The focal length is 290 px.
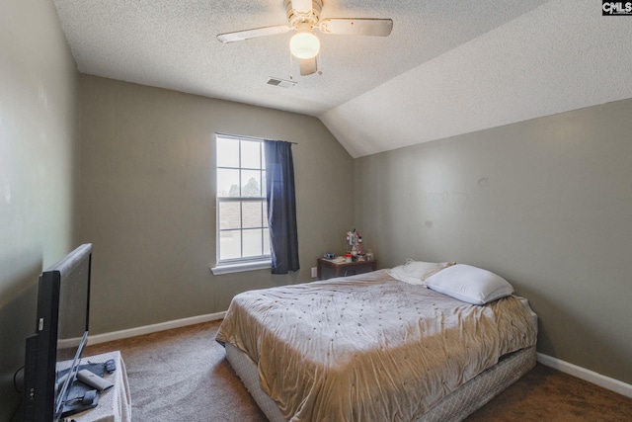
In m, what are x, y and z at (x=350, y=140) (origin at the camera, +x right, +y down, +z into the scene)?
(0.50, -1.04, 4.27)

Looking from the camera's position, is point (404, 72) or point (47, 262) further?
point (404, 72)

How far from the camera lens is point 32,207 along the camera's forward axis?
144cm

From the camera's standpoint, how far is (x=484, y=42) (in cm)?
222

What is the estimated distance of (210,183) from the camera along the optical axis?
343 centimetres

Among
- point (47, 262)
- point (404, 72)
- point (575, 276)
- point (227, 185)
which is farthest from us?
point (227, 185)

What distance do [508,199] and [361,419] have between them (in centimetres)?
240

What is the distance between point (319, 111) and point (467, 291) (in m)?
2.82

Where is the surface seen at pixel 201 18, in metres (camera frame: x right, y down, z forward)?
(-0.79, -1.34, 2.01)

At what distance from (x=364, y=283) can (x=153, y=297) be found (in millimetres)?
2263

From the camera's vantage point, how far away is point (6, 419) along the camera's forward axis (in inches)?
43.3

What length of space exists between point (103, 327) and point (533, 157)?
172 inches

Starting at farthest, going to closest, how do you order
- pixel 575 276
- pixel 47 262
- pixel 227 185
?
pixel 227 185 → pixel 575 276 → pixel 47 262

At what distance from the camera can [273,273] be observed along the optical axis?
3.78 m

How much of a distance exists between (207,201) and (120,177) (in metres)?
0.88

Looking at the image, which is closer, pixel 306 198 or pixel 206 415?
pixel 206 415

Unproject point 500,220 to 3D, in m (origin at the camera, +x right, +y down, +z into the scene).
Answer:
(1.78, 0.10, 2.79)

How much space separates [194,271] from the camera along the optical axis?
3324mm

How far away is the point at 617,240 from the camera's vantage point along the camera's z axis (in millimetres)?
2117

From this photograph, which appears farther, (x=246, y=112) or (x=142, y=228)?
(x=246, y=112)

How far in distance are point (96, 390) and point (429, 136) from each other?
358cm

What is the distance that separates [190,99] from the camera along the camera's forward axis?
332 centimetres

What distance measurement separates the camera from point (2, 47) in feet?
3.60
